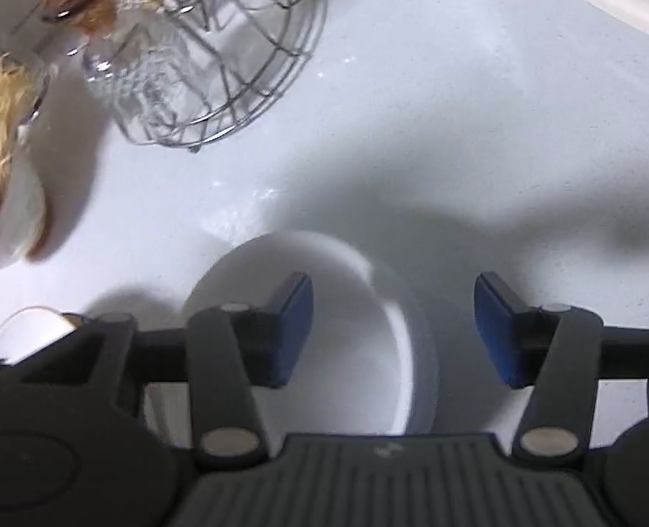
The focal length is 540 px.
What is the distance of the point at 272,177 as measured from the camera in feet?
1.03

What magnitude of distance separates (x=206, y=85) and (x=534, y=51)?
196 millimetres

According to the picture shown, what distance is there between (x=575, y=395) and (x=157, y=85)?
0.28m

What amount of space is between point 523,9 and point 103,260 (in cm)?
32.3

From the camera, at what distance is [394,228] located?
0.27 metres

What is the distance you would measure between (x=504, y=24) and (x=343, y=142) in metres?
0.11

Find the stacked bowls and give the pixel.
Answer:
(339,289)

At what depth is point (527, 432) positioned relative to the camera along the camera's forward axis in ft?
0.20

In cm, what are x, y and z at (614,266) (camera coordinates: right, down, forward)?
(12.2, 0.5, 20.9)

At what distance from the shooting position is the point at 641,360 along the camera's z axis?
0.270 feet

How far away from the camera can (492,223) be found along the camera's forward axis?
24.1cm

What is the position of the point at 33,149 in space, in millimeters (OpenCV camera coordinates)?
(-290, -97, 474)

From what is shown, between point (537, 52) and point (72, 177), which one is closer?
point (537, 52)

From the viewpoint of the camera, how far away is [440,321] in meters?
0.24

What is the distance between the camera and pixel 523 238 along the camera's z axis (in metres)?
0.23

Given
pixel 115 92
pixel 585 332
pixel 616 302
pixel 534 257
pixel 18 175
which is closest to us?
pixel 585 332

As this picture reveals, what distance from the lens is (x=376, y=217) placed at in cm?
27.2

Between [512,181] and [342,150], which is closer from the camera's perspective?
[512,181]
